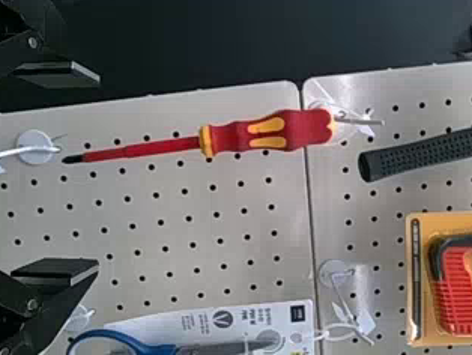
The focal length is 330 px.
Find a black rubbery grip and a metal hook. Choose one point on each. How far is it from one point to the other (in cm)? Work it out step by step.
Black rubbery grip: pixel (442, 148), depth ≈ 26.1 cm
Metal hook: pixel (375, 124), depth ≈ 23.8 cm
Difference in the image plane ≈ 6.7 cm
Depth difference = 26.1 - 23.8 = 2.3 cm
Total distance = √(difference in the image plane² + depth difference²) = √(6.7² + 2.3²) = 7.1 cm
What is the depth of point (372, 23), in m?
0.356
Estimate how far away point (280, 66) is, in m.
0.351
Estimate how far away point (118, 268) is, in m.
0.340
